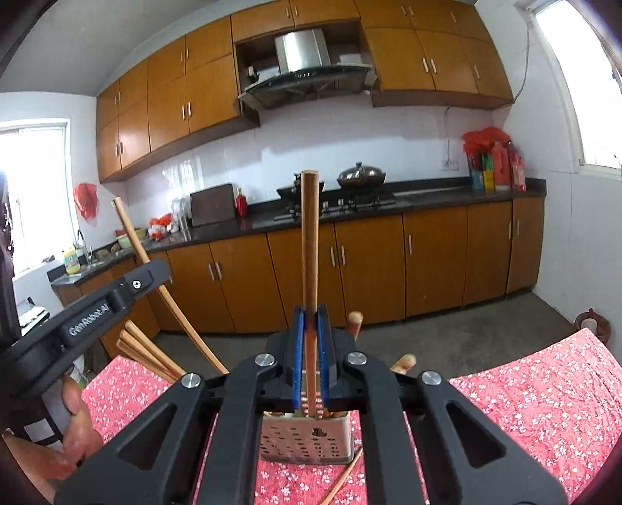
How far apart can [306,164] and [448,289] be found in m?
1.335

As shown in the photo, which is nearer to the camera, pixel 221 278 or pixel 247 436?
pixel 247 436

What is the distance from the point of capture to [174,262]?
4.751ft

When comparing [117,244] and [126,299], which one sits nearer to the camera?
[126,299]

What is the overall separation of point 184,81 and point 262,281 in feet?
5.180

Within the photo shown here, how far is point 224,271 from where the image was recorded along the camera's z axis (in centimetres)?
142.2

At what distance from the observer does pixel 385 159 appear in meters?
1.647

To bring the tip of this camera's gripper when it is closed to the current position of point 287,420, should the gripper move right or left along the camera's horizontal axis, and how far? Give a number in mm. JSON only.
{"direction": "left", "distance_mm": 23}

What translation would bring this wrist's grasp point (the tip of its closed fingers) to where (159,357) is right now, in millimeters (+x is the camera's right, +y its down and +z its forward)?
(-123, 49, 23)

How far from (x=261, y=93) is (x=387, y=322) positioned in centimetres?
170.2

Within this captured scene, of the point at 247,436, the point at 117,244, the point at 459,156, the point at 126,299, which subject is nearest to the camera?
the point at 247,436

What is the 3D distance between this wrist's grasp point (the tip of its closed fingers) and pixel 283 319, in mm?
1431

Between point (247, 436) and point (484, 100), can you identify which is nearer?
point (247, 436)

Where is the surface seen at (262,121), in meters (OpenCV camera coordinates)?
(-0.375, -1.031, 1.661)

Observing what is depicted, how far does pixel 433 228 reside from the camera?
121.6 cm

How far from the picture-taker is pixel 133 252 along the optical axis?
1477 mm

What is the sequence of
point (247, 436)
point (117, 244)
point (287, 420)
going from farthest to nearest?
point (117, 244)
point (287, 420)
point (247, 436)

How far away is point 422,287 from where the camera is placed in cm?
133.4

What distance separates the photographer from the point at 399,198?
1442 mm

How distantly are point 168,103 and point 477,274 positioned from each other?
2487 mm

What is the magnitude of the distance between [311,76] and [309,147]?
1.970 feet

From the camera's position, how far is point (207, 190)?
5.944 ft

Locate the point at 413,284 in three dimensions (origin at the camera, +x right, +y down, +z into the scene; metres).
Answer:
(0.615, 0.191, 1.333)

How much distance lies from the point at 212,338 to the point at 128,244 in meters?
1.178

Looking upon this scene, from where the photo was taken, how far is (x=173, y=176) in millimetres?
1869

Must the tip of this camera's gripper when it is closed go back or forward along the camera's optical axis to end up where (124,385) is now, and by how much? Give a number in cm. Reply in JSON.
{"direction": "forward", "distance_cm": 23.4}

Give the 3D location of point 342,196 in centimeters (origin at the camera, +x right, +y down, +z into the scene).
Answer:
(20.6, -36.4, 153.2)
